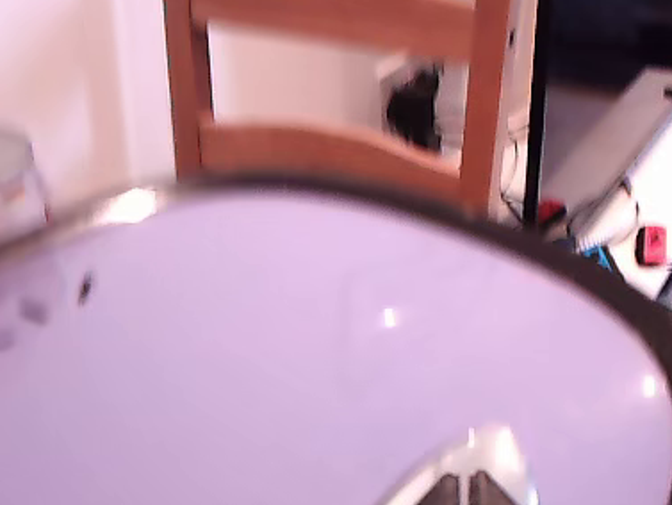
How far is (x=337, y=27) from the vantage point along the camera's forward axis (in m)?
0.575

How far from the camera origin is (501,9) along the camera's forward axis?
1.691 feet

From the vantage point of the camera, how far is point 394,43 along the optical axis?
0.564m

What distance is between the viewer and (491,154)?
0.557 m

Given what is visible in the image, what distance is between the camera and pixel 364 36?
570 millimetres

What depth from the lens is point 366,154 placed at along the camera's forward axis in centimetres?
59.1
